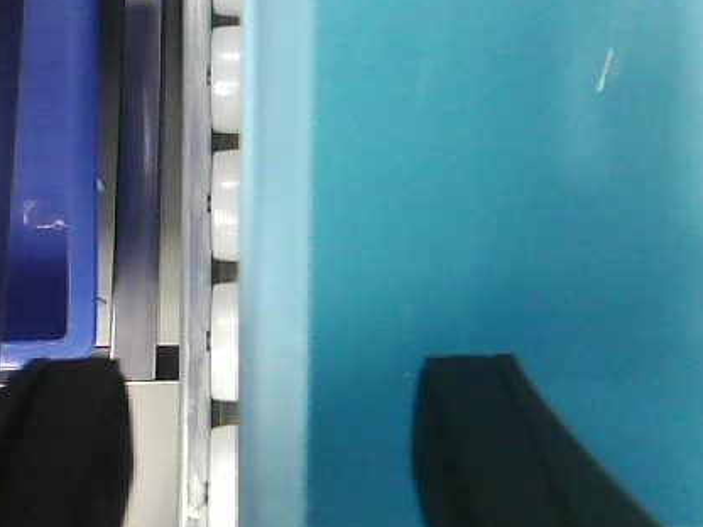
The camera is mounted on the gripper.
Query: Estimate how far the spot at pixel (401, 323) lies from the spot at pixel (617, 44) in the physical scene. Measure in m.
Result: 0.089
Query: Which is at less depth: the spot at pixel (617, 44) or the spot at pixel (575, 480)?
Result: spot at pixel (575, 480)
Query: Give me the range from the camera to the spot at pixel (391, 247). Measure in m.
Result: 0.215
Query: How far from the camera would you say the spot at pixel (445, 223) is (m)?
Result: 0.210
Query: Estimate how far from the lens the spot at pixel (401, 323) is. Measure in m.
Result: 0.215
